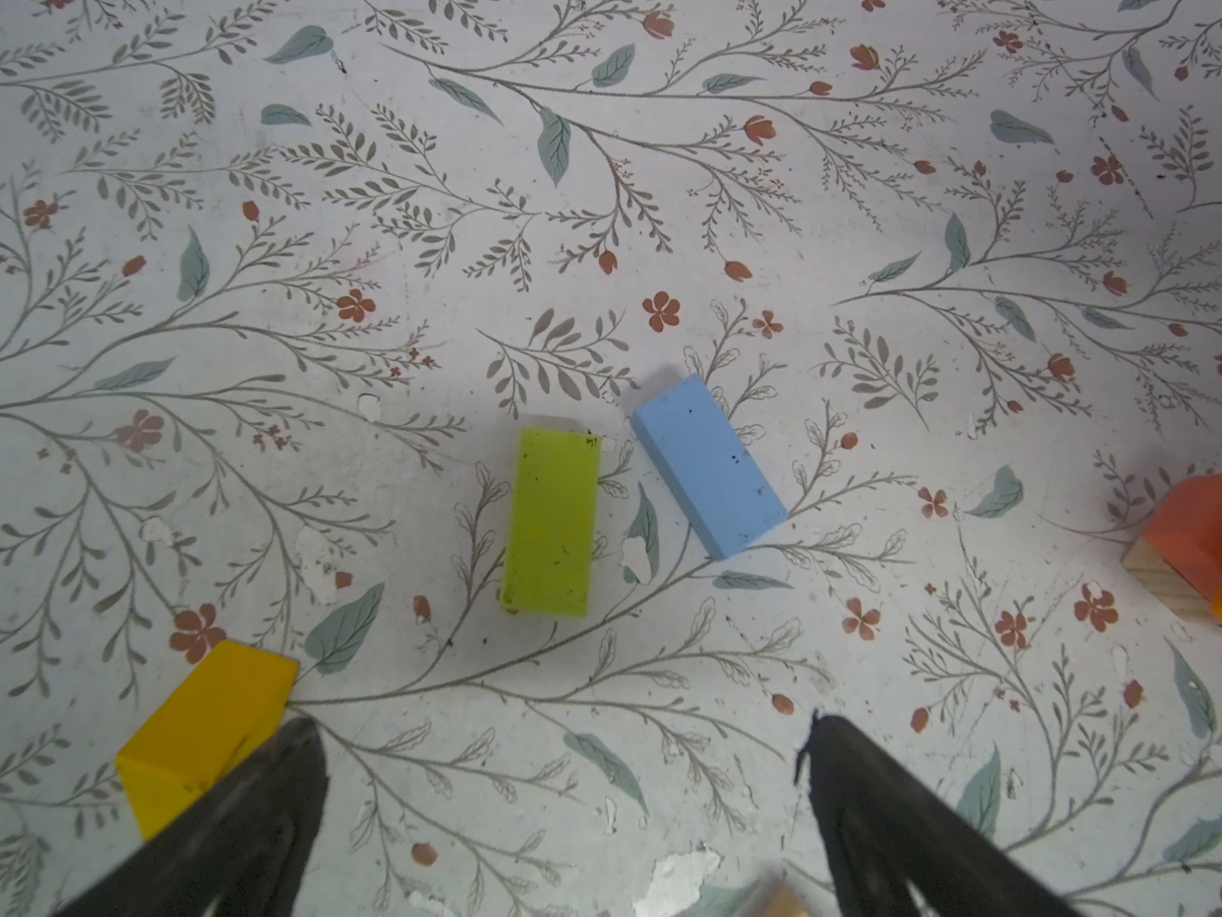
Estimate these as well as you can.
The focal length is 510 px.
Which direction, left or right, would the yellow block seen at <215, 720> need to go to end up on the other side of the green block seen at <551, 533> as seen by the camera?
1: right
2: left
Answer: 1
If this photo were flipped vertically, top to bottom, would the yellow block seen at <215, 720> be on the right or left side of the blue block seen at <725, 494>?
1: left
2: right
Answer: 1
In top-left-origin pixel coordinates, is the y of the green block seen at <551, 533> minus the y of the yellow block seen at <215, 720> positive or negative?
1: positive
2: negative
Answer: 2
